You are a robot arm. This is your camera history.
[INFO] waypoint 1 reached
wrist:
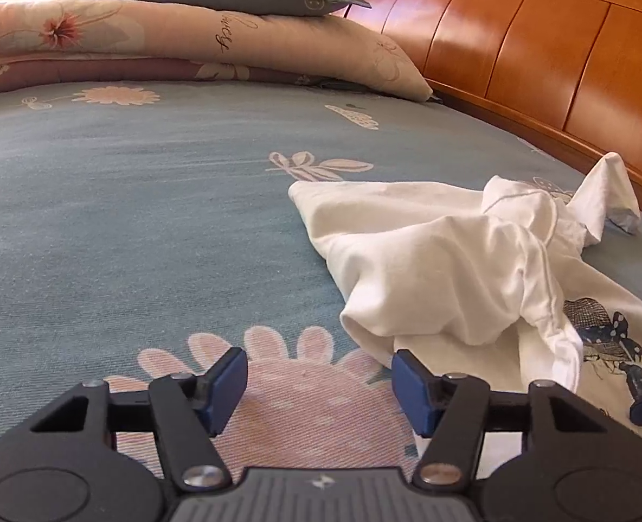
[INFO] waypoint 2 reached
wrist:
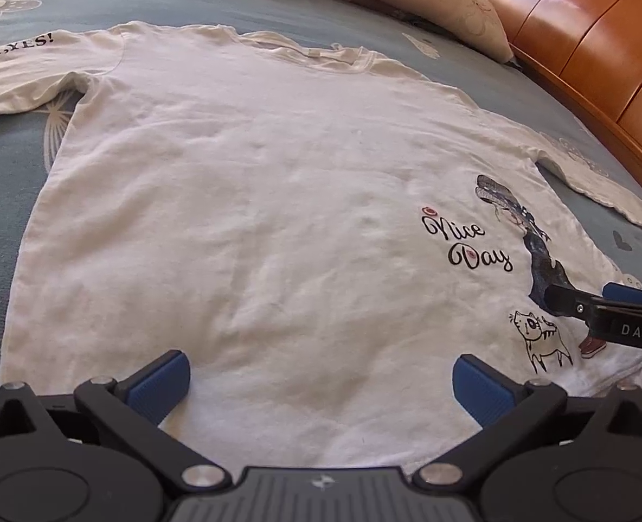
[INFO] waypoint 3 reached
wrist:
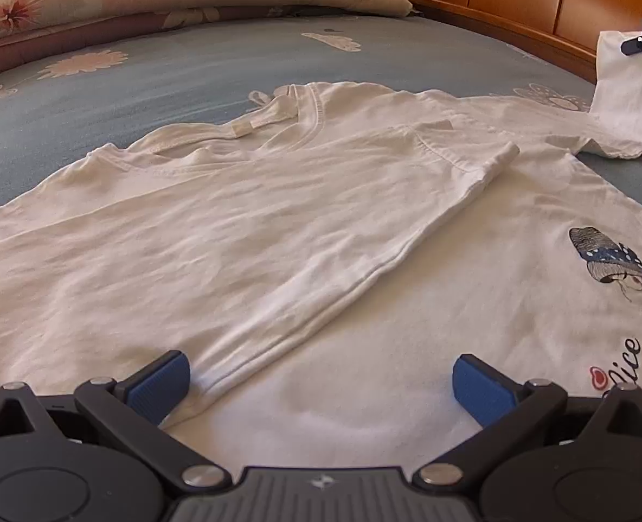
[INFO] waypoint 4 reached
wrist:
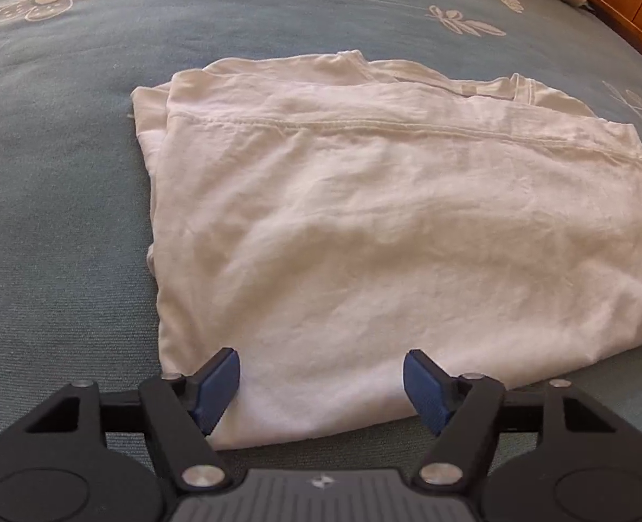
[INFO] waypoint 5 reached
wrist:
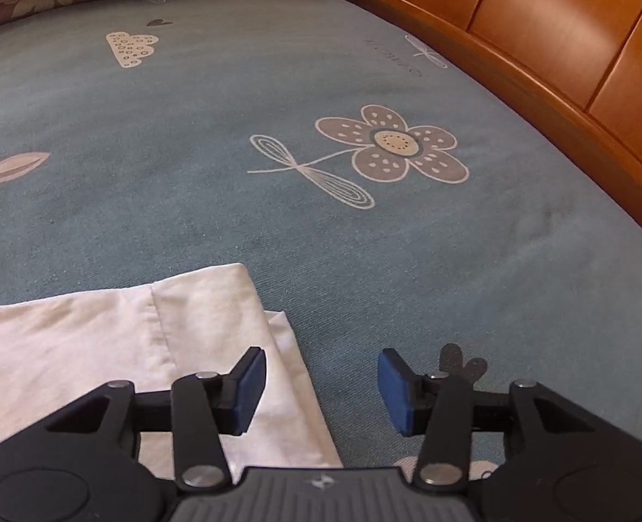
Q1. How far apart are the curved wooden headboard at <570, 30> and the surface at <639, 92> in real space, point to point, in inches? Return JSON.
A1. {"answer_in": 5.7}

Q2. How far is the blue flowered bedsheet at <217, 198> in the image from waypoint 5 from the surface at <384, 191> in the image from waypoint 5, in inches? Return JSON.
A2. {"answer_in": 5.7}

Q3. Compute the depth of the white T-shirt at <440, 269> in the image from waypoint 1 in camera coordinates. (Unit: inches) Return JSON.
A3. {"answer_in": 7.0}

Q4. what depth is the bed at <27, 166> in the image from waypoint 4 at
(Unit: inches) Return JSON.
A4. {"answer_in": 7.9}

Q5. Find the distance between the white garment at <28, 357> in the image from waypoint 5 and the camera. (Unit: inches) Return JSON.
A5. {"answer_in": 6.6}

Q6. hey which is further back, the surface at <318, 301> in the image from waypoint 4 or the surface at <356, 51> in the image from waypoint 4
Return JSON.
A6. {"answer": "surface at <356, 51> in the image from waypoint 4"}

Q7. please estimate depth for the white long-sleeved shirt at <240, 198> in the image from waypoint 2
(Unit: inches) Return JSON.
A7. {"answer_in": 8.6}

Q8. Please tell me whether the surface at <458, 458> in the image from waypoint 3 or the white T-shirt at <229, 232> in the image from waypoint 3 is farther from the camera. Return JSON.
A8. {"answer": "white T-shirt at <229, 232> in the image from waypoint 3"}

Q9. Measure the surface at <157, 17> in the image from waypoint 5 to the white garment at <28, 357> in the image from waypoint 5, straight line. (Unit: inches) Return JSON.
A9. {"answer_in": 22.7}

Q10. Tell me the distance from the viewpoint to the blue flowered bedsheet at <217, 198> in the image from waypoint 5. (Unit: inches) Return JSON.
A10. {"answer_in": 11.7}

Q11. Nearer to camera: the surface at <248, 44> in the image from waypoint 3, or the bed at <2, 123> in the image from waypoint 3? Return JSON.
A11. {"answer": "bed at <2, 123> in the image from waypoint 3"}

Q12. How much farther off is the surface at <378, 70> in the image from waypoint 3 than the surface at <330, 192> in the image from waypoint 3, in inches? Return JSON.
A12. {"answer_in": 8.8}

